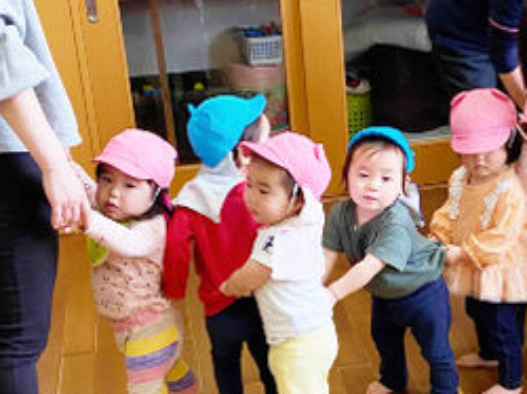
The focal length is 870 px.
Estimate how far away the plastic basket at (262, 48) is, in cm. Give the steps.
Edges: (243, 50), (282, 50)
True size ≈ 15.0 cm
Size in pixels = 282 - 243 = 39 px
Distance = focal length · true size / size in pixels = 870 · 15.0 / 39 = 334.6 cm
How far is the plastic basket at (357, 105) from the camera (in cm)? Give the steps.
Edges: (354, 79), (356, 132)
True size ≈ 21.0 cm
Size in pixels = √((356 - 354)² + (132 - 79)²) = 53 px
Distance = focal length · true size / size in pixels = 870 · 21.0 / 53 = 344.7 cm
